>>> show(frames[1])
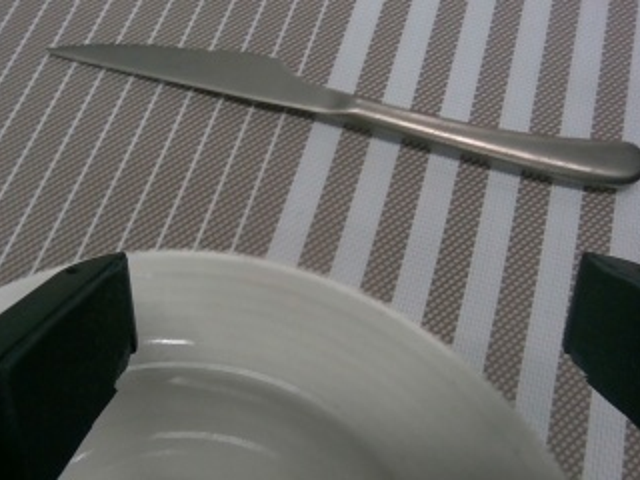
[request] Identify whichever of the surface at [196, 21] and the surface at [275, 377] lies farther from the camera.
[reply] the surface at [196, 21]
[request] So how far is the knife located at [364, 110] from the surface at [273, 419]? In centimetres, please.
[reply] 11.0 cm
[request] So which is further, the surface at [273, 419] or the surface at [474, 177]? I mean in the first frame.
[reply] the surface at [474, 177]
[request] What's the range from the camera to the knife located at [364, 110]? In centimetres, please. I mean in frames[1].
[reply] 16.2 cm
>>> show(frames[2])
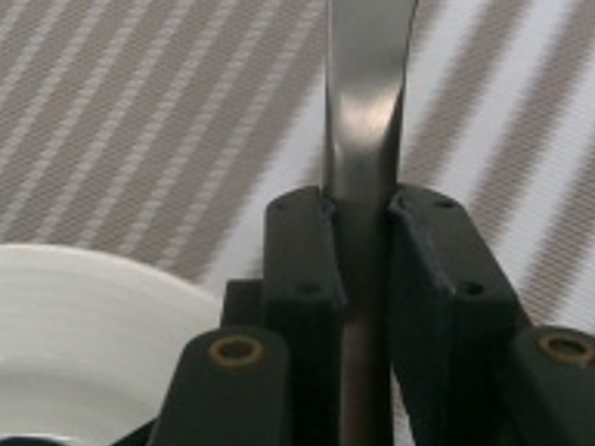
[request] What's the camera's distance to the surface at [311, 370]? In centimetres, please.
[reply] 7.6 cm
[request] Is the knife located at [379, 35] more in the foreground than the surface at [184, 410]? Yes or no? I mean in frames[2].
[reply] no
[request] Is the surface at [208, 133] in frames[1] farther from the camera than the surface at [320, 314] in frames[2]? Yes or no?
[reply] yes
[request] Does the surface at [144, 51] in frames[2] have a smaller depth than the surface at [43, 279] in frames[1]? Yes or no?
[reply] no
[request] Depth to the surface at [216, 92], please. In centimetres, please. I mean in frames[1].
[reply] 16.7 cm
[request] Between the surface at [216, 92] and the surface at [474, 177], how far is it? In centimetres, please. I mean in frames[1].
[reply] 10.2 cm
